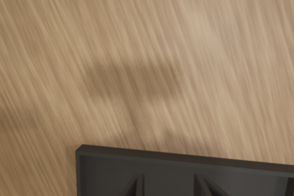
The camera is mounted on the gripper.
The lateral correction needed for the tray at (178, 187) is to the right.
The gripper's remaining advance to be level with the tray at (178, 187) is 15.6 cm.
